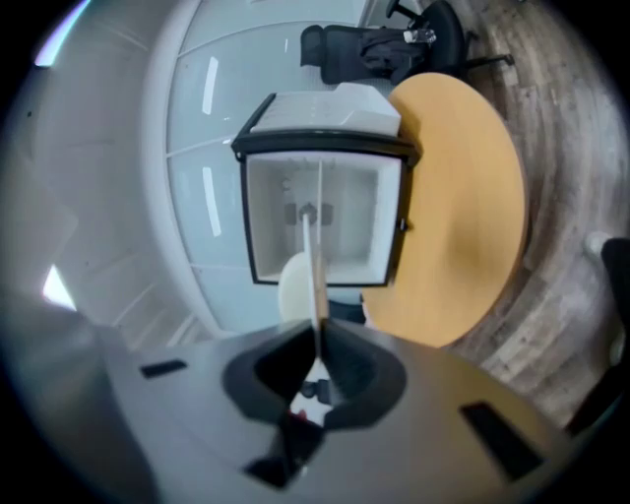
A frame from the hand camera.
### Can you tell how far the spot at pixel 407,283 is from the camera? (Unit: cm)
38.3 centimetres

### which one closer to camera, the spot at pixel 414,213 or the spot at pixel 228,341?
The spot at pixel 228,341

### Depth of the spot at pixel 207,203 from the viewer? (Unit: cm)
102.4 centimetres

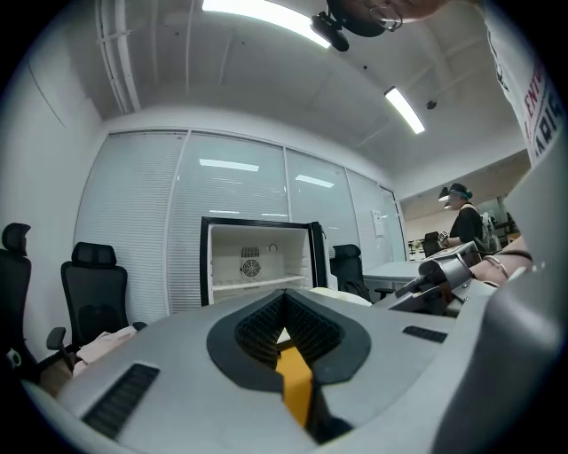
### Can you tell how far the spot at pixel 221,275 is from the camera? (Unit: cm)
52.1 centimetres

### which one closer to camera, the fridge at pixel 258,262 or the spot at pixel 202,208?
The fridge at pixel 258,262

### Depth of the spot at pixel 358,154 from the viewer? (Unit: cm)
238.8 centimetres

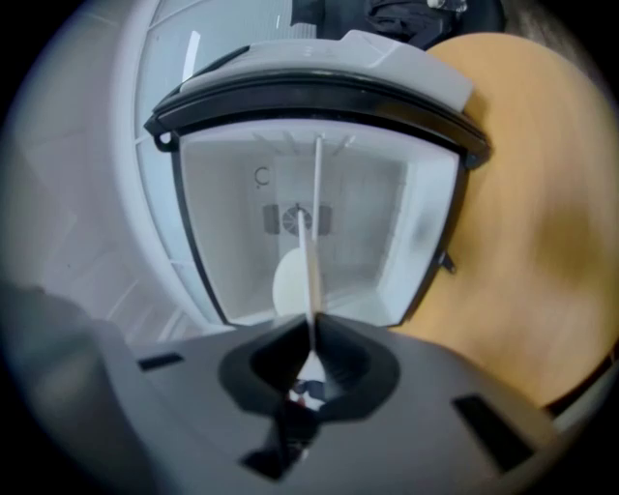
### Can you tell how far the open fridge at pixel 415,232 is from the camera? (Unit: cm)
25.7 centimetres

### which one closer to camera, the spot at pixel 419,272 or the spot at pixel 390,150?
The spot at pixel 390,150

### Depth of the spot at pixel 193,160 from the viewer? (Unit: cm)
16.2 centimetres

